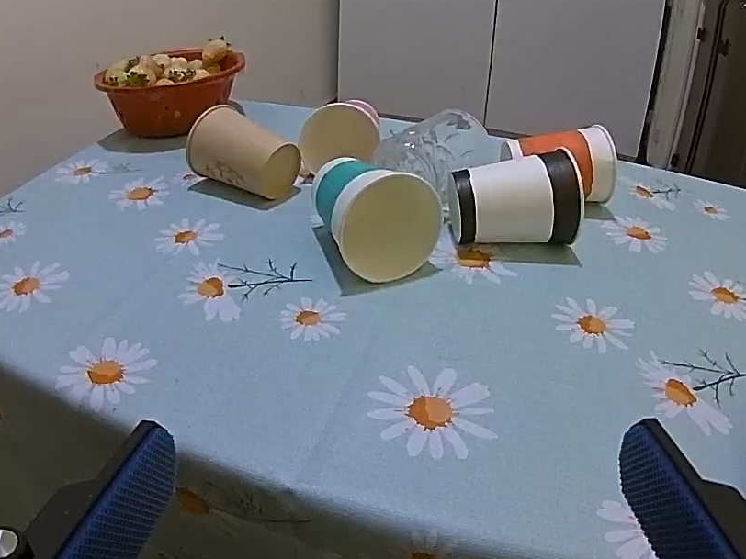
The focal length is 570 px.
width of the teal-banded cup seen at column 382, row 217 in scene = 8.7 cm.
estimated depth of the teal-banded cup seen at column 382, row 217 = 36.1 cm.
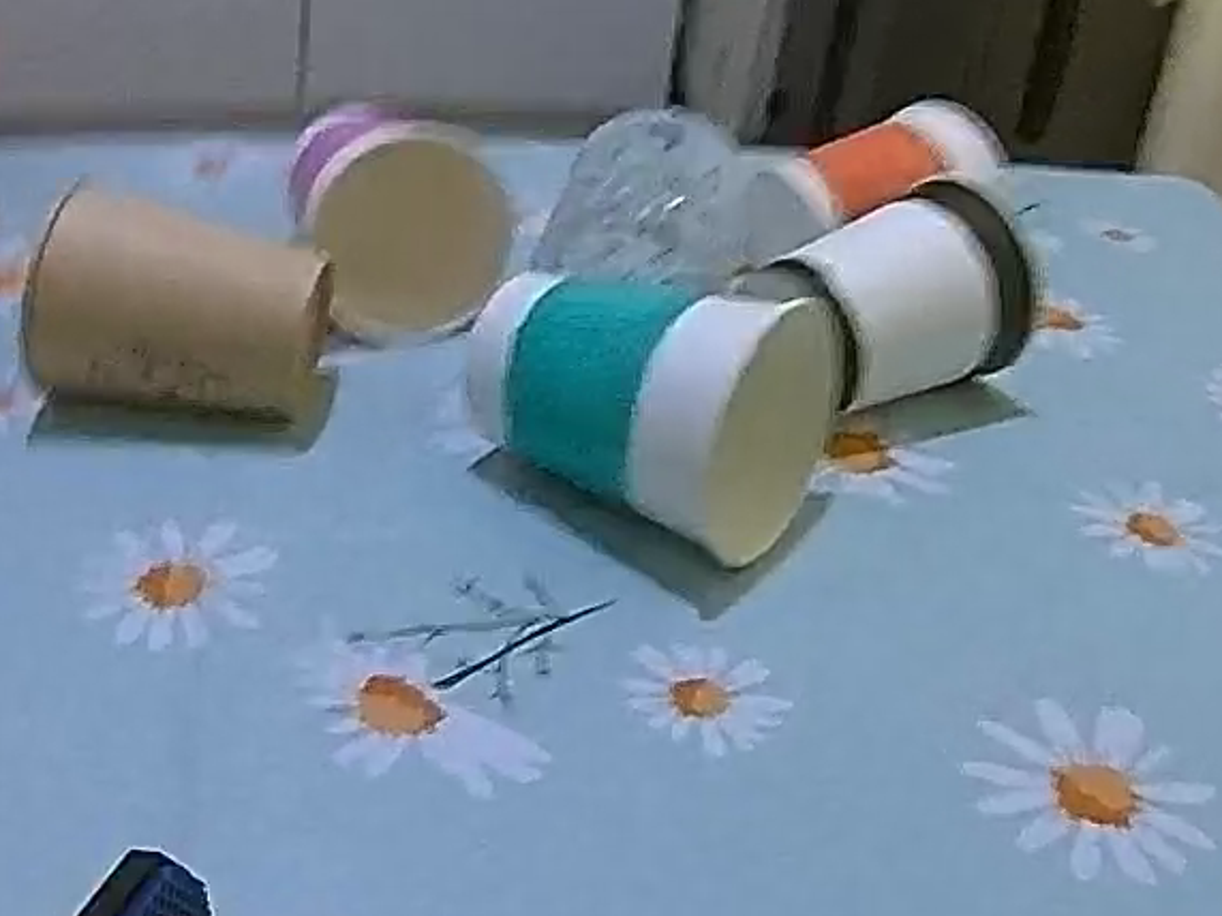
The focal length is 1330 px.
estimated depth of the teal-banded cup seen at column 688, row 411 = 34.0 cm.
